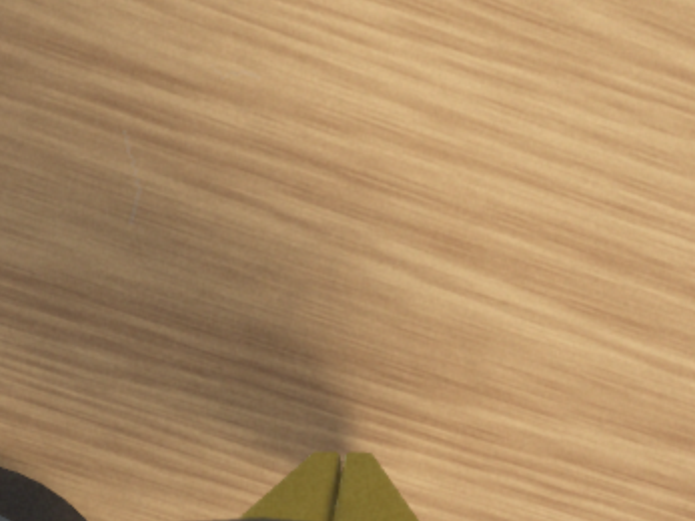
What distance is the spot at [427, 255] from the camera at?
12.6 cm
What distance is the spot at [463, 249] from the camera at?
12.5 cm
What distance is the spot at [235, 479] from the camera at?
13.9 cm
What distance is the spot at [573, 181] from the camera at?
12.1 cm
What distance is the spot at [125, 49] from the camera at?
12.1 cm
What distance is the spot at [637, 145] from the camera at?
11.9 cm
